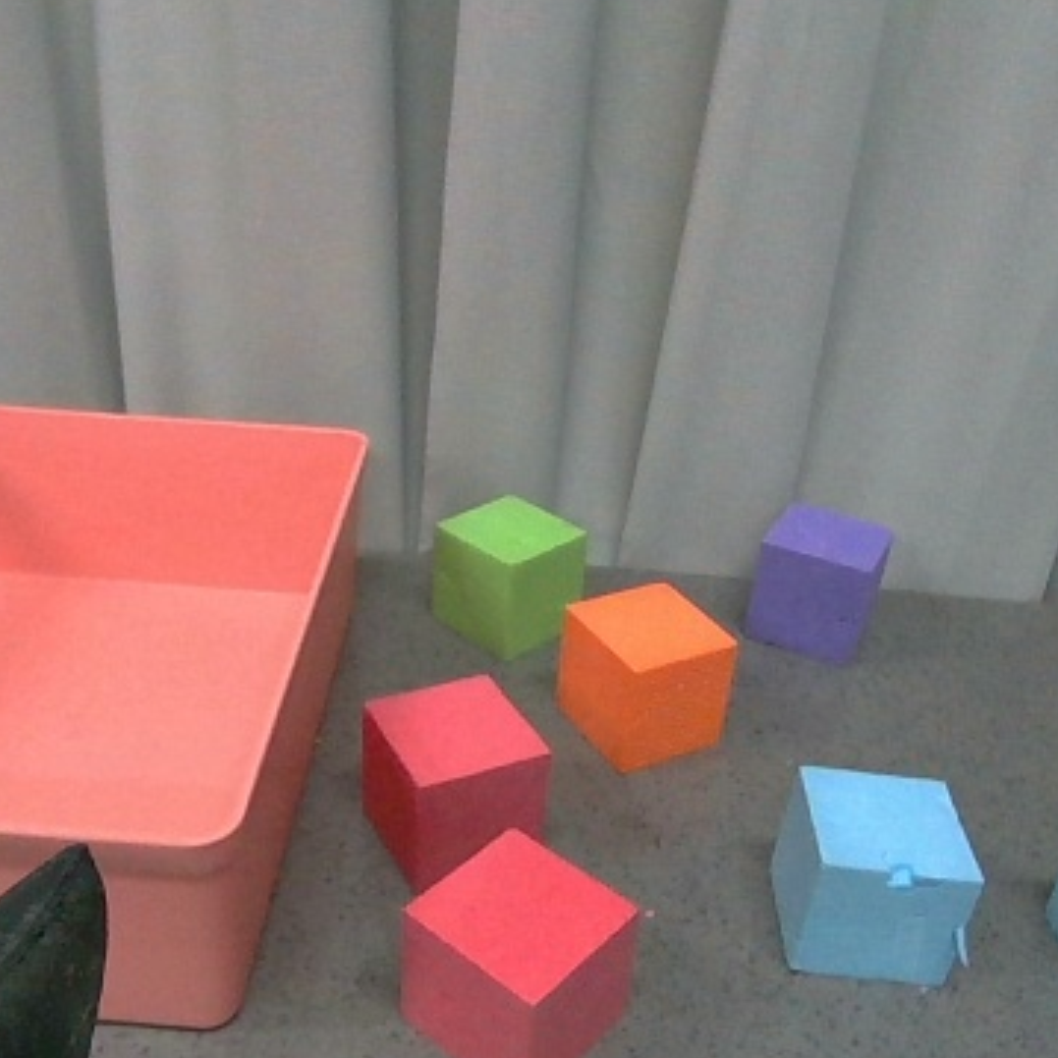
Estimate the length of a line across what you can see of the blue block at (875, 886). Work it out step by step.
Physical size ≈ 7.9 cm
Endpoints: (866, 975), (888, 776)
Apparent size = √((888 − 866)² + (975 − 776)²) = 200 px
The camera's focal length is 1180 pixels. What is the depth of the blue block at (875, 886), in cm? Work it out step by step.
Depth = focal length × physical size / apparent size = 1180 × 7.9 / 200 = 46.6 cm
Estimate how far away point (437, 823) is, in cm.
46.8
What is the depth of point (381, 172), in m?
0.623
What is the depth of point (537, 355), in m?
0.664
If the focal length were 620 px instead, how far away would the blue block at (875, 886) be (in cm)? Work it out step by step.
Depth = focal length × physical size / apparent size = 620 × 7.9 / 200 = 24.5 cm
